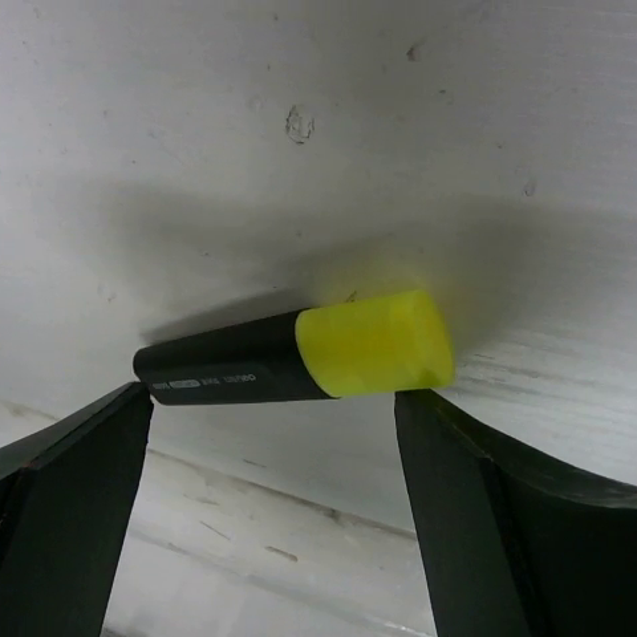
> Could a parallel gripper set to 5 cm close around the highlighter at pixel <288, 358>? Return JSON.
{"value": true}
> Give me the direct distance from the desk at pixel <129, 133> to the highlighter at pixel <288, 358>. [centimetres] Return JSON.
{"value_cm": 6.7}
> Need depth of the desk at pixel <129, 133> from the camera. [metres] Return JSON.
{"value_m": 0.122}
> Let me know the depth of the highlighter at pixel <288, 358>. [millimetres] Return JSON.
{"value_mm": 135}
